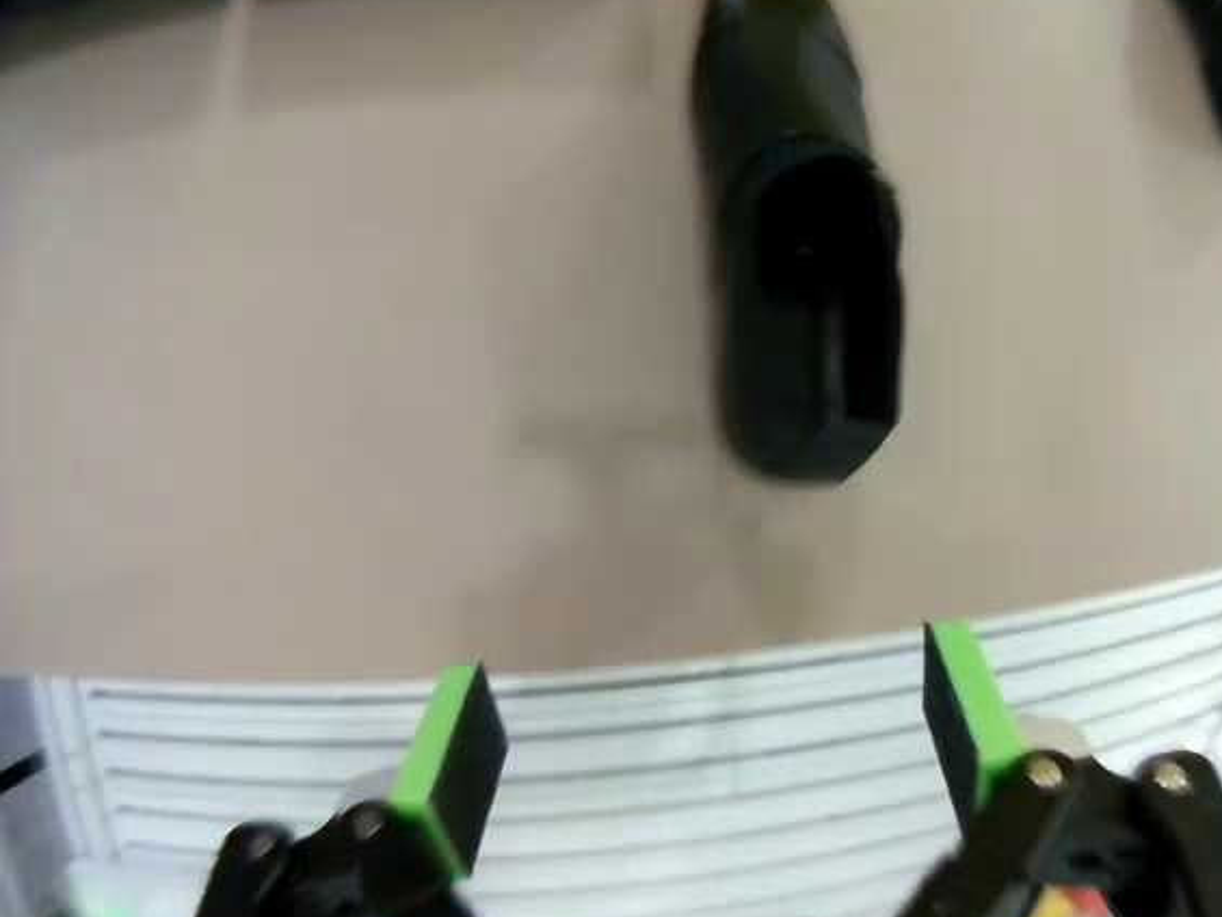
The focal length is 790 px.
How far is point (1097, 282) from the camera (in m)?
0.412
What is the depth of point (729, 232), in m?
0.289
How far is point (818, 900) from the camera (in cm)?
51.2
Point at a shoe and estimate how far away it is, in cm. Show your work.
Location: (801, 202)
Opposite edges: (713, 218), (894, 203)
Apparent span = sqrt((894 - 713)^2 + (218 - 203)^2) = 182 px
True span: about 7.1 cm
Depth = focal length * true span / apparent span = 790 * 7.1 / 182 = 30.8 cm
